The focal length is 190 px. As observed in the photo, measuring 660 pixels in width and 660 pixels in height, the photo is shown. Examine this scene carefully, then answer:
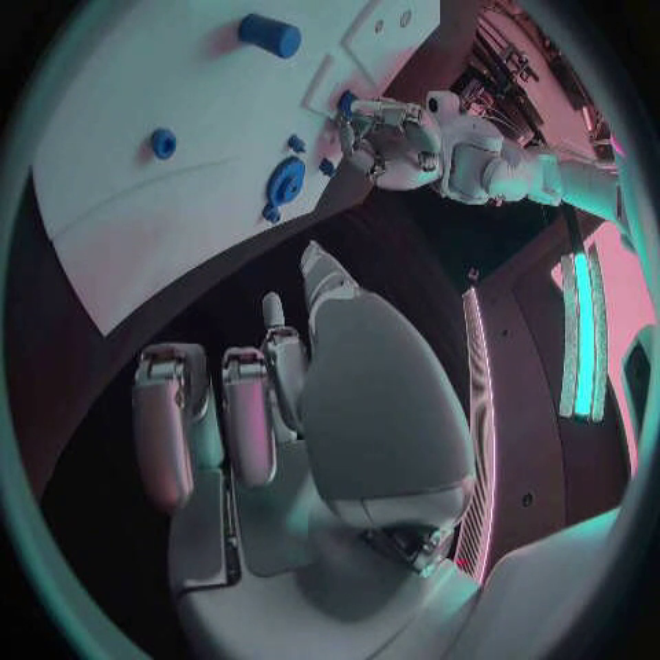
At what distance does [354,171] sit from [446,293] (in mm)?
1881

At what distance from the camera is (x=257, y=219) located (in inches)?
9.26

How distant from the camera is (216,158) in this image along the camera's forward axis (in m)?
0.11

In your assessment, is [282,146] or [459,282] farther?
[459,282]

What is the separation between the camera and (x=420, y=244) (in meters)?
1.86

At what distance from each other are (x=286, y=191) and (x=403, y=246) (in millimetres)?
1667

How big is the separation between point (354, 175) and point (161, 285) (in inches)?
18.35

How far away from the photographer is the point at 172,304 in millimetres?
197

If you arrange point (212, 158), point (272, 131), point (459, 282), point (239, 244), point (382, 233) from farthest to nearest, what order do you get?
point (459, 282) > point (382, 233) > point (239, 244) > point (272, 131) > point (212, 158)

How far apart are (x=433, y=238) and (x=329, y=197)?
2248 millimetres

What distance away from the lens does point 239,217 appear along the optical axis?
0.655ft

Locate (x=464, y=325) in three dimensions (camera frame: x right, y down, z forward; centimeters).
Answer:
(161.5, -4.3, 178.4)

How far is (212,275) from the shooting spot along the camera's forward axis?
246 mm

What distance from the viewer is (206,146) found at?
0.304ft

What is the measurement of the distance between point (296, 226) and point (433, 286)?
1.72m

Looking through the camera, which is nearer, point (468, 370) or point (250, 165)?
point (250, 165)

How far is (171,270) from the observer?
151 mm

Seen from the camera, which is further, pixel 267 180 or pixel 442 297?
pixel 442 297

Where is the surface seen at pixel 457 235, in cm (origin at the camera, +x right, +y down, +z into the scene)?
(171.3, -97.4, 191.1)

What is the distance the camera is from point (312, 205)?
357 mm

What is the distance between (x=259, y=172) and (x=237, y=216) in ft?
0.17

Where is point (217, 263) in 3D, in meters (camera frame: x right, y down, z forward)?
(-0.156, -0.078, 0.238)

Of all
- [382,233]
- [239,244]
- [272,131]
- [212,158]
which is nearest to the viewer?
[212,158]
